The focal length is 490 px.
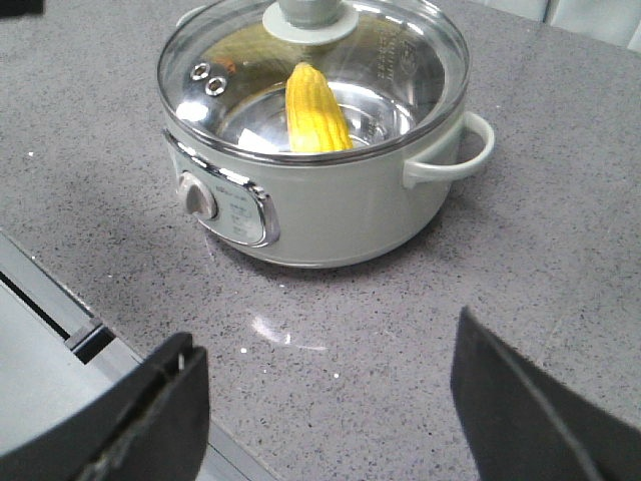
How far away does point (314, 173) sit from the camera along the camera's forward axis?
0.314 meters

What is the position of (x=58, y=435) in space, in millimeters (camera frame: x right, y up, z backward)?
(-39, -31, -74)

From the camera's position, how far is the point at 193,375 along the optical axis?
10.5 cm

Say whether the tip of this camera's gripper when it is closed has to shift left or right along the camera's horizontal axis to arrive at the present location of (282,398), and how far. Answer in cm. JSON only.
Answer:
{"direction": "left", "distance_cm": 2.8}

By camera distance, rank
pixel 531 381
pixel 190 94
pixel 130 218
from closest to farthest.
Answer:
1. pixel 531 381
2. pixel 190 94
3. pixel 130 218

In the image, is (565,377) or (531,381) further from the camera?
(565,377)

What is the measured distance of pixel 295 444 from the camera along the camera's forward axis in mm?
334

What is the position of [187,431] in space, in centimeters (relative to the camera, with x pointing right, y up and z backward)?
(-2.7, -4.1, -10.2)

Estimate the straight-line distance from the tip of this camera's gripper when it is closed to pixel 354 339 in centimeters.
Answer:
27.1

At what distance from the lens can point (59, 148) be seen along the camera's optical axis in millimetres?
537

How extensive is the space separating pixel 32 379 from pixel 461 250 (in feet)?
4.011

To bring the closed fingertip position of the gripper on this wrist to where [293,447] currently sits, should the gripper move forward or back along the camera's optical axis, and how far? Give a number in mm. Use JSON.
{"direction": "forward", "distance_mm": 216}

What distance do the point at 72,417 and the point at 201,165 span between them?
27.8cm

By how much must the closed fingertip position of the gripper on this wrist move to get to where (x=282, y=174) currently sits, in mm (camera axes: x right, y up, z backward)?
(-25, 67, -200)

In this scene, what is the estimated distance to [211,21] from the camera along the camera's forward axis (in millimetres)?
432

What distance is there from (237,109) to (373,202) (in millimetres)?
161

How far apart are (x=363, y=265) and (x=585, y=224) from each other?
0.203 m

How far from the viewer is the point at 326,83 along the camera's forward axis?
449 millimetres

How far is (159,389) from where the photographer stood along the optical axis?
8.9 cm

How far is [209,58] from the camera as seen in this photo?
0.422 meters

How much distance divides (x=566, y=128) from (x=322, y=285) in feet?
1.056

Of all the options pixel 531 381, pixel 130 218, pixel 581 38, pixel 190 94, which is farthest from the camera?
pixel 581 38

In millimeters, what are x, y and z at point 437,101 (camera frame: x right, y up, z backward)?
(86, 91, -354)

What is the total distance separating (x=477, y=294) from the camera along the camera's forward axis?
40.2 centimetres

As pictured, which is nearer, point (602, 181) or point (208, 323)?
point (208, 323)

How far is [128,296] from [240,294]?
9.4cm
